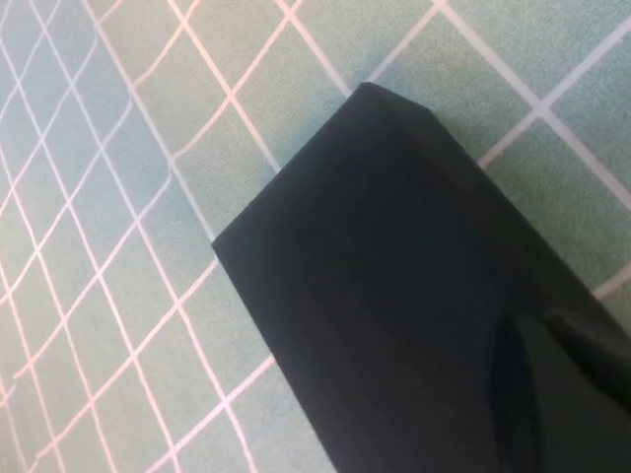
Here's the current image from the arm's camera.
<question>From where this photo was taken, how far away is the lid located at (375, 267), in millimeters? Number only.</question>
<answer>159</answer>
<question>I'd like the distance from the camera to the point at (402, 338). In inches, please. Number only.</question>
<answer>6.0</answer>
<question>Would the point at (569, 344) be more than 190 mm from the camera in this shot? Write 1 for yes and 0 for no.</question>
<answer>0</answer>
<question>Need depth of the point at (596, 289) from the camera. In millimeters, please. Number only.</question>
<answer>164</answer>
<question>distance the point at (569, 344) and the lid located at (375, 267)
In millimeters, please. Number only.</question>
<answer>67</answer>
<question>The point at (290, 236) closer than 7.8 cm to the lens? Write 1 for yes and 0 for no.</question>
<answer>0</answer>
